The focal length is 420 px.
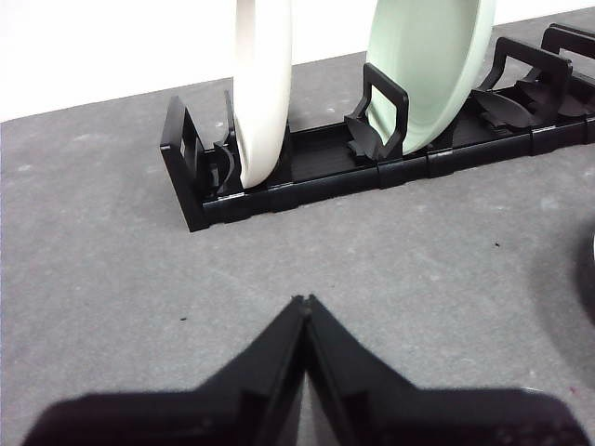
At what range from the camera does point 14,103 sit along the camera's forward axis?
67.2 centimetres

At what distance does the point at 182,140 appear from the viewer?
0.346 metres

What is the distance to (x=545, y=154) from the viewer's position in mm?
379

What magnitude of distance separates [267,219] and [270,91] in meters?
0.115

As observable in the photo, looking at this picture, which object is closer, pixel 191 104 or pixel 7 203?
pixel 7 203

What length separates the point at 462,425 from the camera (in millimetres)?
51

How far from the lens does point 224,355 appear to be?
0.823ft

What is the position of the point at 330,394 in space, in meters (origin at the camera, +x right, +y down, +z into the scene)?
(0.005, 0.033, 0.082)

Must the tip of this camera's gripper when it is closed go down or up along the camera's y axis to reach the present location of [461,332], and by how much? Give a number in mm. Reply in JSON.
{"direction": "down", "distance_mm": 32}

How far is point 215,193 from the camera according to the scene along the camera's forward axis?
35.9 centimetres

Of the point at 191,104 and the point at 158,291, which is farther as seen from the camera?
the point at 191,104

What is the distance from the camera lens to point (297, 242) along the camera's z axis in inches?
12.86

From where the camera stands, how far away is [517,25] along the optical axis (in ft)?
2.357

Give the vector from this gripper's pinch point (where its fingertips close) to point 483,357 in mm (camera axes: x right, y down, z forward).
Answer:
(95, 42, 105)

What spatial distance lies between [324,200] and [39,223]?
272 millimetres

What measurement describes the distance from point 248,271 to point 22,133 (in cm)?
50.6

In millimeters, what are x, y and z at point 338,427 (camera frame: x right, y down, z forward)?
(6, 36, 75)

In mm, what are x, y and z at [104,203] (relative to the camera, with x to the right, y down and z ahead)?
(-197, -20, 417)

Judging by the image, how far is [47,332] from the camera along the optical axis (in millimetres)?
285

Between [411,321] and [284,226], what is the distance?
5.34 inches

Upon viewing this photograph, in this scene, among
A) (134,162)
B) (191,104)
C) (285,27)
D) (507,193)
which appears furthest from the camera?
(191,104)

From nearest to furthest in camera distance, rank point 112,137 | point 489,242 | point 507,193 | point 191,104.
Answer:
point 489,242 → point 507,193 → point 112,137 → point 191,104

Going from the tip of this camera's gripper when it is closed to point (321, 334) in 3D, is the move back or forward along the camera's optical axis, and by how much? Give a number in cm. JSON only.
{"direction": "back", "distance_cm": 2.2}

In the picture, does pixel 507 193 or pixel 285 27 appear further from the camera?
pixel 507 193

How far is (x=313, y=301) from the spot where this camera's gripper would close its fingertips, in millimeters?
7

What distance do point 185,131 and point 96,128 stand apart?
0.283 m

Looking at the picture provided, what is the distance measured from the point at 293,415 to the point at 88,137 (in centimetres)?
56.7
